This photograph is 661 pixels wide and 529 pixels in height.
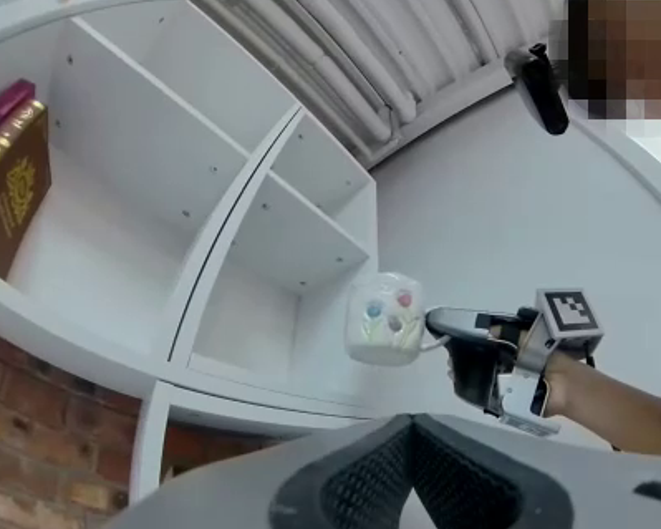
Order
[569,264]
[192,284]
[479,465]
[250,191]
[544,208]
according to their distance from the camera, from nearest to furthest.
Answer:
[479,465] → [192,284] → [250,191] → [569,264] → [544,208]

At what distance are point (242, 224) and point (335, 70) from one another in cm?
95.5

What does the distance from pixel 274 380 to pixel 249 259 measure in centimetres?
35.6

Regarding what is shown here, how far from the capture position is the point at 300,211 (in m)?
0.463

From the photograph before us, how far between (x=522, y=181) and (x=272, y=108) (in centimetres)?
84.2

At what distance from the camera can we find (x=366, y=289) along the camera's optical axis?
28.6 centimetres

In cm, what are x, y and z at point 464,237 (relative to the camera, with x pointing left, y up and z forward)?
(-46.3, 10.4, 79.3)

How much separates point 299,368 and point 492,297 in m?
0.556

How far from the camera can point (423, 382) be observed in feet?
2.095

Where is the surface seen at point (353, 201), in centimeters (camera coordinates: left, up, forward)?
(-6.4, 18.8, 74.4)

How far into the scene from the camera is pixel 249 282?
58.8 centimetres

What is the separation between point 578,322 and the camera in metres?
0.166

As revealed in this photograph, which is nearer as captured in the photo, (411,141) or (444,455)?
(444,455)

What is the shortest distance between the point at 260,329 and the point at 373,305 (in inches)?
14.18

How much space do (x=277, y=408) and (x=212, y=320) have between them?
11.83 inches

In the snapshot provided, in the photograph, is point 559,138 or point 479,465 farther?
point 559,138

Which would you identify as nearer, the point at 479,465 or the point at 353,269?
the point at 479,465

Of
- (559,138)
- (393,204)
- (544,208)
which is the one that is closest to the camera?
(544,208)

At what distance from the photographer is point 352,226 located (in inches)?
26.52

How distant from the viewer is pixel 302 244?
524 millimetres

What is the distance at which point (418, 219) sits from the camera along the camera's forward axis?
1028mm

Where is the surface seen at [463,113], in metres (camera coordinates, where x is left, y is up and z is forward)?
(-0.728, 0.936, 1.254)

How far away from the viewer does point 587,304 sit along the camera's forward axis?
0.176 metres
